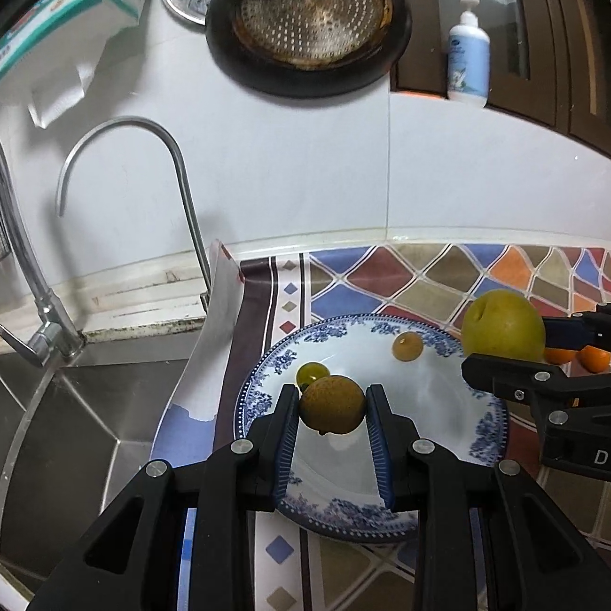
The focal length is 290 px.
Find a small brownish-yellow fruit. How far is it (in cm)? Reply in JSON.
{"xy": [333, 404], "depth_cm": 10.8}
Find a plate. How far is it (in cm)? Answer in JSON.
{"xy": [260, 376], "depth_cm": 24.3}
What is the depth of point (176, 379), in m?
0.285
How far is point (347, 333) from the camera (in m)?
0.288
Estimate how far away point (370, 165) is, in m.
0.321
